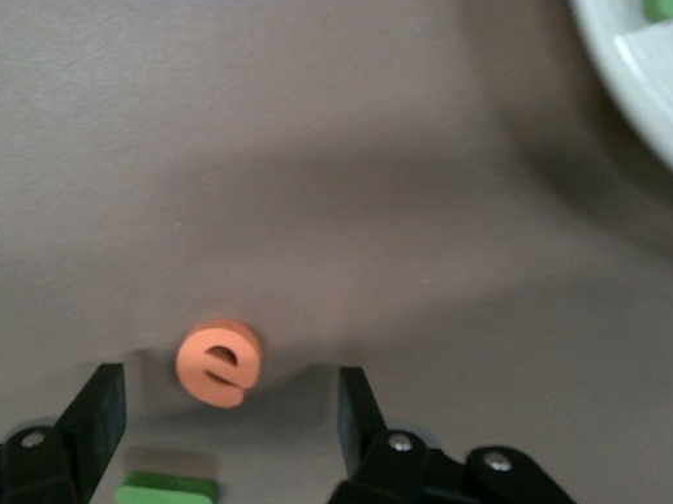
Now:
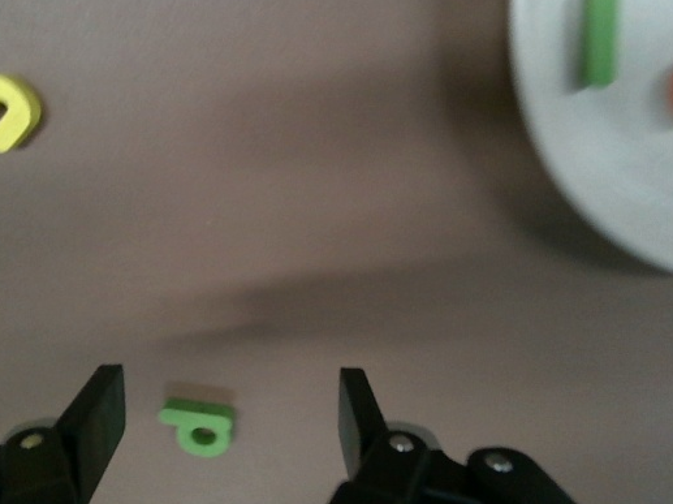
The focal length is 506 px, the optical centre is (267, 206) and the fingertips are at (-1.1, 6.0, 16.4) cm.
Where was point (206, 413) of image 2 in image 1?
[180, 490]
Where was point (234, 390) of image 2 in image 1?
[217, 457]
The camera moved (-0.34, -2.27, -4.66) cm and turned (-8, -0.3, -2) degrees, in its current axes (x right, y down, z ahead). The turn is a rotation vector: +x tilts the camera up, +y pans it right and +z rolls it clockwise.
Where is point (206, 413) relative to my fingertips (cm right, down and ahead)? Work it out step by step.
In image 1: (180, 490)
Lens distortion: small
Without the rotation = (180, 490) rotated by (8, 0.3, 2) degrees = (180, 400)
Parallax in x = 180 - 206 = -26 px
Pixels from centre = 180 - 267 = -87 px
Depth = (focal length · move right - pixels from centre · move ahead) / parallax = (506 · (-0.34) - (-87) · (-4.66)) / (-26) = (-172.04 - 405.42) / (-26) = -577.46 / (-26) = 22.2 cm
Right of the camera = (x - centre x) · depth / focal length = (206 - 267) · 22.2 / 506 = -2.7 cm
Down from the camera = (y - centre y) · depth / focal length = (413 - 206) · 22.2 / 506 = 9.1 cm
Offset = (right, down, depth) - fingertips = (-2.7, 9.1, 22.2) - (-1.1, 6.0, 16.4) = (-1.6, 3.1, 5.8) cm
Between the fingers? no
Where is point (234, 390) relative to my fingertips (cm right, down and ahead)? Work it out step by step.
In image 1: (217, 457)
Lens distortion: small
Without the rotation = (217, 457) rotated by (8, 0.3, 2) degrees = (215, 372)
Parallax in x = 215 - 234 = -19 px
Pixels from centre = 215 - 267 = -52 px
Depth = (focal length · move right - pixels from centre · move ahead) / parallax = (506 · (-0.34) - (-52) · (-4.66)) / (-19) = (-172.04 - 242.32) / (-19) = -414.36 / (-19) = 21.8 cm
Right of the camera = (x - centre x) · depth / focal length = (234 - 267) · 21.8 / 506 = -1.4 cm
Down from the camera = (y - centre y) · depth / focal length = (390 - 206) · 21.8 / 506 = 7.9 cm
Offset = (right, down, depth) - fingertips = (-1.4, 7.9, 21.8) - (-1.1, 6.0, 16.4) = (-0.3, 1.9, 5.4) cm
Between the fingers? no
